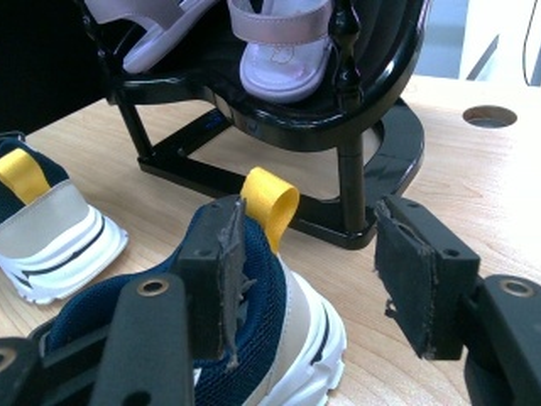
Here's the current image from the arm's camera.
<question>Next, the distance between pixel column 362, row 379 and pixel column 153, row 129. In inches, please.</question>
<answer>Somewhere around 15.7 in.</answer>
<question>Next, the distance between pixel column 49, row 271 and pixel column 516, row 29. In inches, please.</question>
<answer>Somewhere around 93.6 in.</answer>
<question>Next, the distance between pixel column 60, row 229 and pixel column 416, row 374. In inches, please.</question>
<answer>Somewhere around 10.0 in.</answer>
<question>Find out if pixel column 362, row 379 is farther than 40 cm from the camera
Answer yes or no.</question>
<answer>no</answer>
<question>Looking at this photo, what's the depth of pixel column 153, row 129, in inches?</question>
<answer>19.0 in.</answer>
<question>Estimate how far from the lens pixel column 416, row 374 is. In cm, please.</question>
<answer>Roughly 19.0 cm.</answer>
